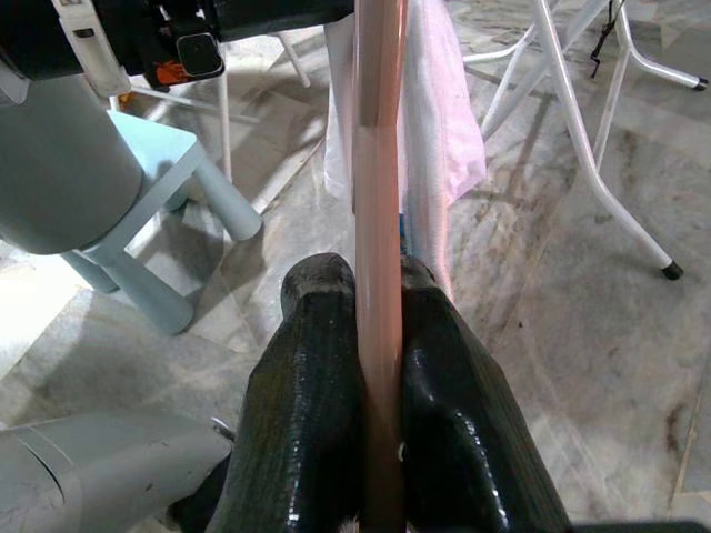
How far away from the viewer does the spot at <109, 31> sit? -> 169 mm
For this image, is the spot at <400, 414> less than 30 mm away from the camera? True or false? -> false
Is the spot at <689, 376> further away from the camera than the spot at <314, 121>? True or false? -> false
Estimate the camera's range to the spot at <596, 501>. -> 686 mm
I need the actual distance from the spot at <109, 31> to the spot at <101, 70>, not the on-screen one. -> 15 mm
distance from the spot at <581, 278> to the spot at <314, 121>? -> 787 mm
